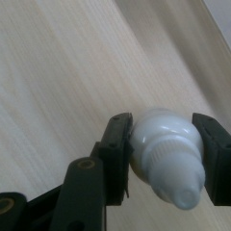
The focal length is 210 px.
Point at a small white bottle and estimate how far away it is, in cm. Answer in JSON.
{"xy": [168, 156], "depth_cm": 7.1}
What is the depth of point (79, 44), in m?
0.147
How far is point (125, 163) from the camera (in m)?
0.080
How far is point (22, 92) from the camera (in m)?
0.147
